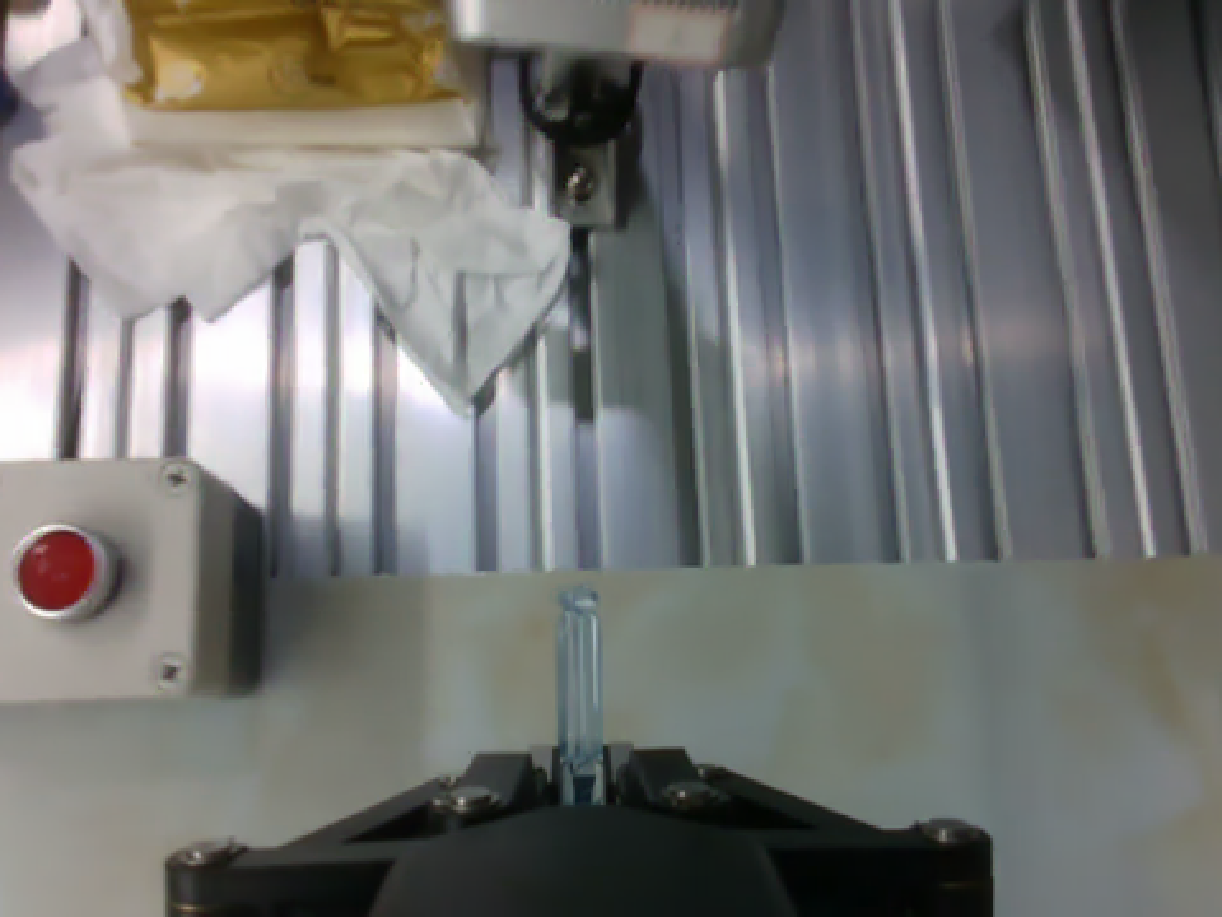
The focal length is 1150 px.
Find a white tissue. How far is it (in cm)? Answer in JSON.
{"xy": [176, 225], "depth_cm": 46.0}
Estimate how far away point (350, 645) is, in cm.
43.4
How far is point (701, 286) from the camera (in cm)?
47.3
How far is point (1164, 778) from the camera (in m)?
0.44
